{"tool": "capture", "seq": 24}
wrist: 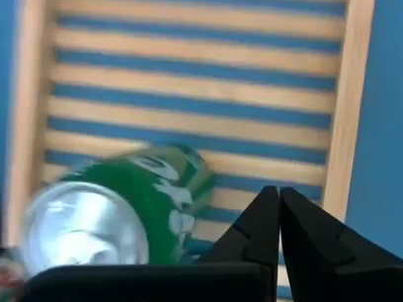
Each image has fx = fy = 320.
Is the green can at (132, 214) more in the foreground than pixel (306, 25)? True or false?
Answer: True.
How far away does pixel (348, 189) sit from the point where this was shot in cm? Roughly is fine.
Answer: ~21 centimeters.
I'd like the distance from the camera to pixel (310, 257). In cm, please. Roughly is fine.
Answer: ~7 centimeters.
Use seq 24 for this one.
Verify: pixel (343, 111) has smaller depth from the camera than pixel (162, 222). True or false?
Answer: False.
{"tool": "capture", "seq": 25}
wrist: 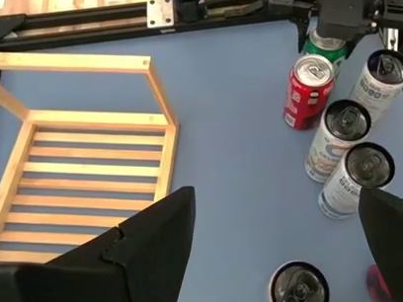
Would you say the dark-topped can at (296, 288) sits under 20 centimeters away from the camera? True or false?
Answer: False.
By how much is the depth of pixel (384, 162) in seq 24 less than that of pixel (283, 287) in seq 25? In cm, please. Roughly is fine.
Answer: 8 centimeters.
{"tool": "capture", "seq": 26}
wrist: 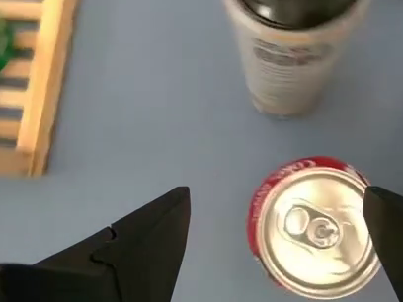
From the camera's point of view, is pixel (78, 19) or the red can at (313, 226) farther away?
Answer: Pixel (78, 19).
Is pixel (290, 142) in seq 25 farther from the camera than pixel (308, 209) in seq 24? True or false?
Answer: True.
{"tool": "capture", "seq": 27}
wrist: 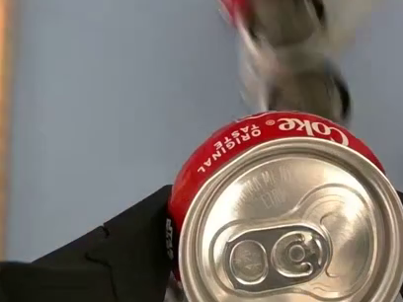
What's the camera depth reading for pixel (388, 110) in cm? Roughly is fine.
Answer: ~34 centimeters.
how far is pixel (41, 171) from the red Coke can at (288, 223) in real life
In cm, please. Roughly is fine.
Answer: ~34 centimeters.
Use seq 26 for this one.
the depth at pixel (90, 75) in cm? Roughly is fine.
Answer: ~29 centimeters.
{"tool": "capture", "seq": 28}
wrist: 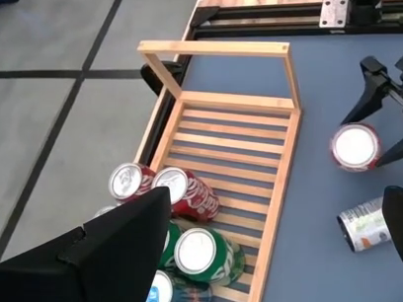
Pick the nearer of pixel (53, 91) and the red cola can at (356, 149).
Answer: The red cola can at (356, 149).
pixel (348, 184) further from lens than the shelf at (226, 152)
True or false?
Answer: False.
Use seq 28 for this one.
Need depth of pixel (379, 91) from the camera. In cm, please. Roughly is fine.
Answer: ~41 centimeters.
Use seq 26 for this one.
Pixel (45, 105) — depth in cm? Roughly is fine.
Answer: ~28 centimeters.
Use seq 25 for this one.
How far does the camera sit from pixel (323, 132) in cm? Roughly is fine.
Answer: ~36 centimeters.
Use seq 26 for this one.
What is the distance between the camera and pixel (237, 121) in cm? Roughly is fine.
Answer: ~26 centimeters.
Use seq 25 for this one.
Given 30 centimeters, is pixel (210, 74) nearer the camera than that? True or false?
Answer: False.
